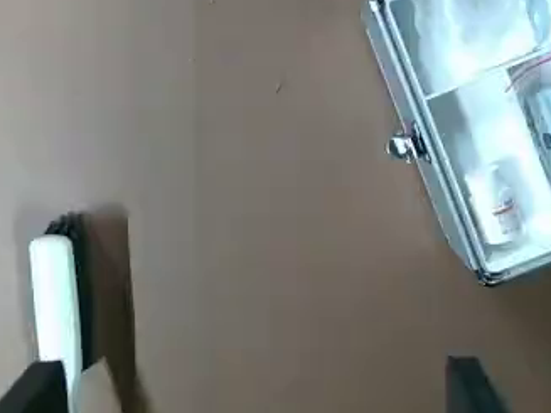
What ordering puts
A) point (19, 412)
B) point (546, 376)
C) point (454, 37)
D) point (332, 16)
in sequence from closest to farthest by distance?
1. point (19, 412)
2. point (454, 37)
3. point (332, 16)
4. point (546, 376)

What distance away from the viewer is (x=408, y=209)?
621 mm

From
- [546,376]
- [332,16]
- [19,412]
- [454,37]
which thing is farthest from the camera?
[546,376]

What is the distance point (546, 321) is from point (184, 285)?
35.2cm

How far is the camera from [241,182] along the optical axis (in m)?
0.625

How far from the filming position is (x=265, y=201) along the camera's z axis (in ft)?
2.057

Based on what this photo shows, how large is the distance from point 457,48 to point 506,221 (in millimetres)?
141

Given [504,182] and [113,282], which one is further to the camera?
[113,282]

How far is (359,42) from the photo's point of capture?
594 mm

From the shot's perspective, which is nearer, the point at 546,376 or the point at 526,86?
the point at 526,86

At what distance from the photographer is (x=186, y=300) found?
64.9 centimetres

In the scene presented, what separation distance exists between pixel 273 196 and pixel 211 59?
14.2cm

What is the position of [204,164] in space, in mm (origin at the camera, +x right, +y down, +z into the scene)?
(-67, -41, 623)

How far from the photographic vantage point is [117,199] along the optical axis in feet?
2.082

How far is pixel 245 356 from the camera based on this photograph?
0.657 meters

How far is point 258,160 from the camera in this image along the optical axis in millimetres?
620

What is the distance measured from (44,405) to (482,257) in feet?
1.408

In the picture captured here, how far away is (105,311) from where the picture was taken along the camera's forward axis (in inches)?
25.83

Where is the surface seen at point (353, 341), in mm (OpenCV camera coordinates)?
(76, 129, 648)

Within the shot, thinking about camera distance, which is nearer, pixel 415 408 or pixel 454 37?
pixel 454 37

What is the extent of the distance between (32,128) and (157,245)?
16.3 cm

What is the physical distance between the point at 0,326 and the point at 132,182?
0.196 metres

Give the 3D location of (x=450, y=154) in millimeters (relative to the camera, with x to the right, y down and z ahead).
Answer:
(140, -42, 515)
